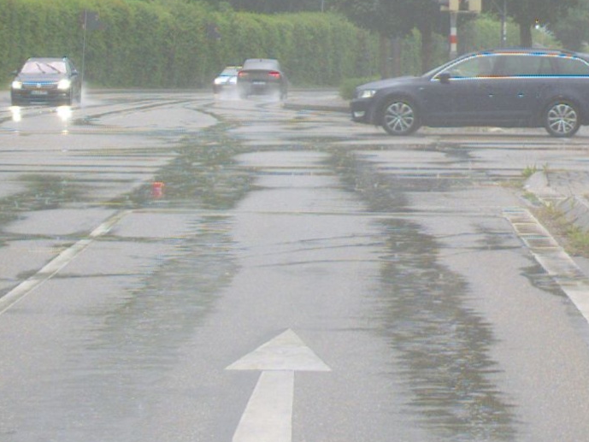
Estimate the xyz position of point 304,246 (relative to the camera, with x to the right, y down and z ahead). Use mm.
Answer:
(72, 182, 20851)

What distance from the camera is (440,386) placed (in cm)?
2082

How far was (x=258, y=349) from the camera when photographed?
1432 cm

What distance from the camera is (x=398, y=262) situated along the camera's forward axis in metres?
20.4

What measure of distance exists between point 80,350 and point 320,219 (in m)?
9.94

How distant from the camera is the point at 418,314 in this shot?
20736mm

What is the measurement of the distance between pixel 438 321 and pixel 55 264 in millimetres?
3196

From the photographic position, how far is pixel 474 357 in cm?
2077

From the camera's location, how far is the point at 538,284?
18.5m

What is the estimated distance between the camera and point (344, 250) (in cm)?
2089

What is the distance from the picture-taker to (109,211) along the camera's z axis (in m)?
25.0

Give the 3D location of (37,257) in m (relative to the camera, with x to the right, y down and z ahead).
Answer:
(-1.75, 0.25, 19.97)

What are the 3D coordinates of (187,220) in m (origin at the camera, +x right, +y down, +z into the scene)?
(-0.87, -0.01, 24.00)

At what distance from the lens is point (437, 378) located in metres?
20.8
